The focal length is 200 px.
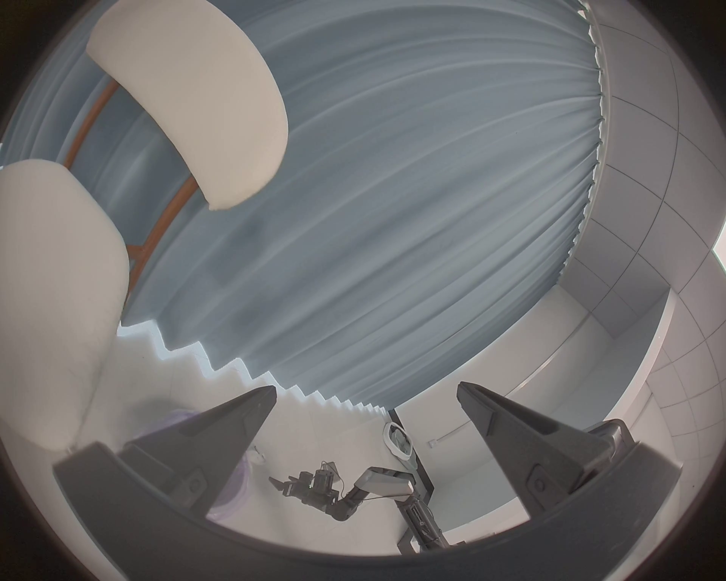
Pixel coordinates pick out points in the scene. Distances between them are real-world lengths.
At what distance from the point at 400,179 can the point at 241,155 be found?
1.390 feet

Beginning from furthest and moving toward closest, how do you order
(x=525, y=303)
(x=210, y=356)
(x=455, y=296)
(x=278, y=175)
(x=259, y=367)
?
(x=525, y=303), (x=455, y=296), (x=259, y=367), (x=210, y=356), (x=278, y=175)

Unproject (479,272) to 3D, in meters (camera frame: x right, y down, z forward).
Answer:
(0.612, -0.095, 0.944)

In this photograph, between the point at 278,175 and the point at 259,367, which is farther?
the point at 259,367

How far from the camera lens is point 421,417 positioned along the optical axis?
2046 mm

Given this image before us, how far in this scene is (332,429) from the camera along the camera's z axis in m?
1.112

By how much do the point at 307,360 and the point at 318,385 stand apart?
29.9 centimetres

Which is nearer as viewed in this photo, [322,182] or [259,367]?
[322,182]

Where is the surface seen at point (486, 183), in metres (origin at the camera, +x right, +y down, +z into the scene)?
(0.432, -0.378, 0.568)

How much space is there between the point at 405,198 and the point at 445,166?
6.51 inches

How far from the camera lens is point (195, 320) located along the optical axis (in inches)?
18.65

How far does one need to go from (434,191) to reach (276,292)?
0.598 metres

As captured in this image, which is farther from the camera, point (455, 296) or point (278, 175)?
point (455, 296)

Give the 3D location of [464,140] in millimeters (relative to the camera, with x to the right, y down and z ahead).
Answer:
(313, -465, 474)

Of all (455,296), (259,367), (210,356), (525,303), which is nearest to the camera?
(210,356)

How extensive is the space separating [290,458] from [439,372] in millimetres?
1670

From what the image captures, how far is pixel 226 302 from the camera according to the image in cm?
53.3

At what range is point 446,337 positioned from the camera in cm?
131.9

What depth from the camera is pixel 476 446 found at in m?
1.656

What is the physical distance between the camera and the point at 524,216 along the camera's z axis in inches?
30.69

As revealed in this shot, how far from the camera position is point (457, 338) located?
143.4 centimetres

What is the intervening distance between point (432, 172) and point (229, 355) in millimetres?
925

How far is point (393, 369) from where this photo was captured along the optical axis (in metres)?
1.322
